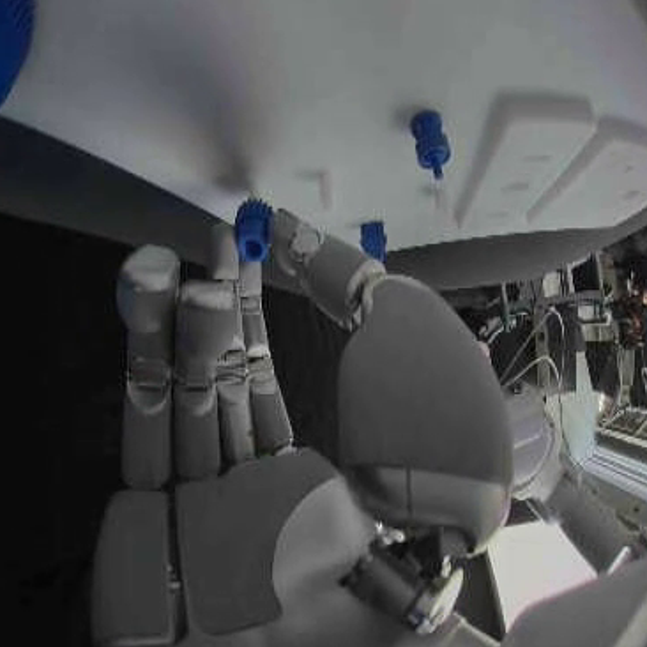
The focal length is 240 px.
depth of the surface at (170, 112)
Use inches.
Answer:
Approx. 2.4 in
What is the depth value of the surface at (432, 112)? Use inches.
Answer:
Approx. 3.0 in
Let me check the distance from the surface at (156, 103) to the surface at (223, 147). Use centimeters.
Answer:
Approx. 3.4 cm
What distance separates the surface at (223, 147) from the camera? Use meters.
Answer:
Approx. 0.086 m
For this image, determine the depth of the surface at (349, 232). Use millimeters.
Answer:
Approx. 197 mm
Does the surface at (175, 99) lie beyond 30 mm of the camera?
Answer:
Yes
